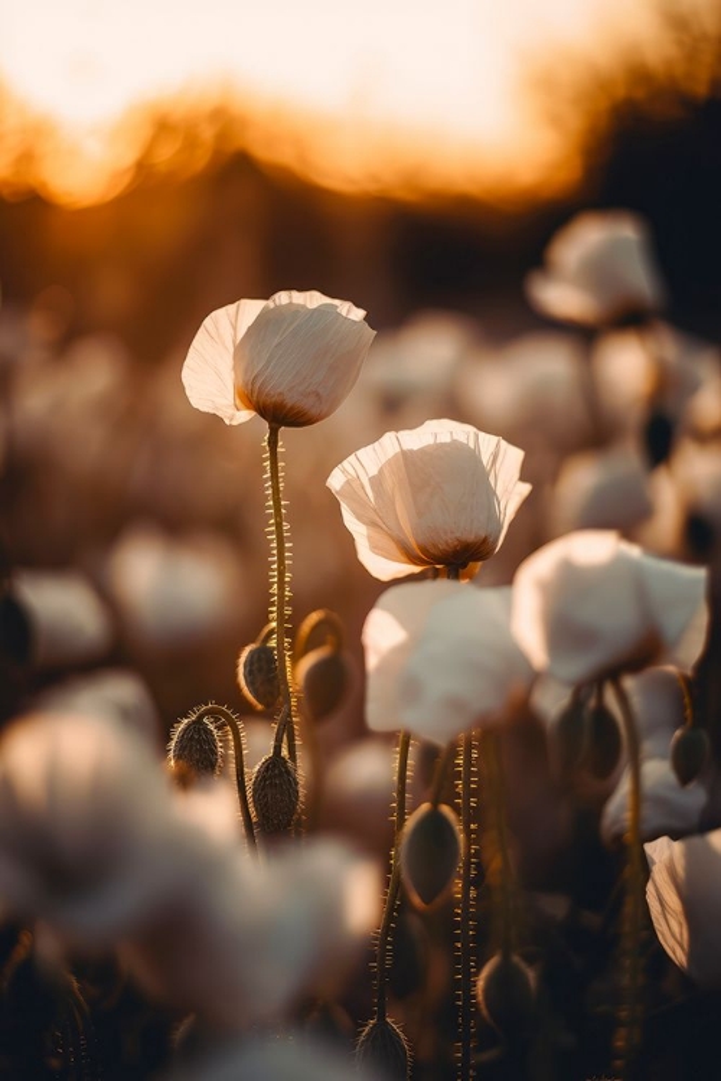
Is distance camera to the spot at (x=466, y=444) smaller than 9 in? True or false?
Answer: False
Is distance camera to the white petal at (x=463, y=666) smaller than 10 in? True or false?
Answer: False
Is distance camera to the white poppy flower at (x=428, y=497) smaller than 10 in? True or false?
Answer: False
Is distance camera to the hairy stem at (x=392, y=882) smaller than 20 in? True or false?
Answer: True
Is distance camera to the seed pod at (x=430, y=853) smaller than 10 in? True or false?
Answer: False
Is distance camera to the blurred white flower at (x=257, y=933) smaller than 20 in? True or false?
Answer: True
